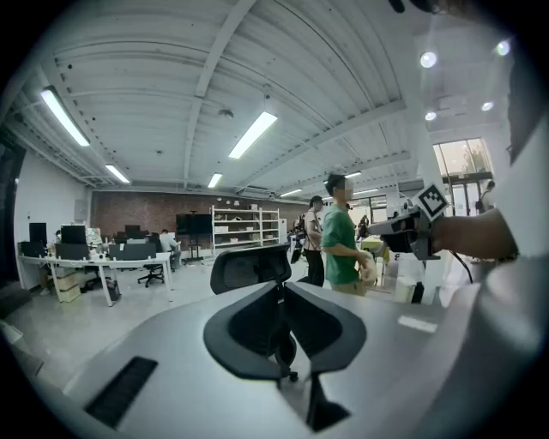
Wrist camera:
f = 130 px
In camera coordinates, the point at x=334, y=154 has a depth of 3077 millimeters.
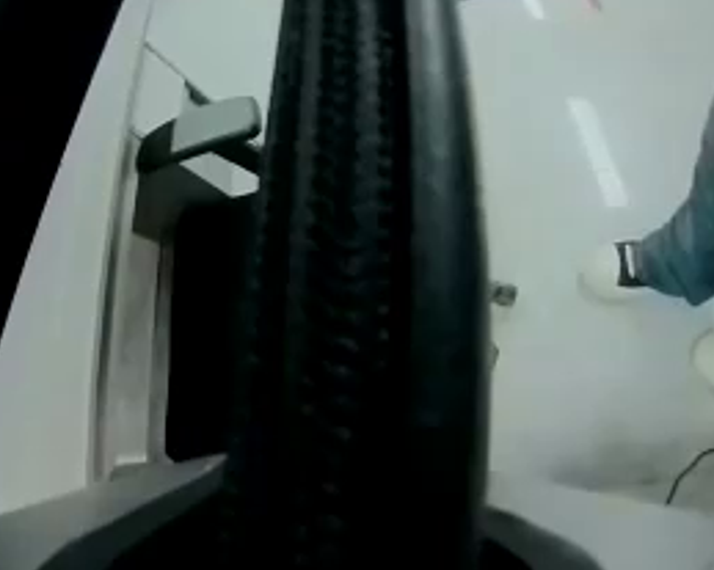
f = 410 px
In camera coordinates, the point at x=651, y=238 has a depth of 827 millimeters.
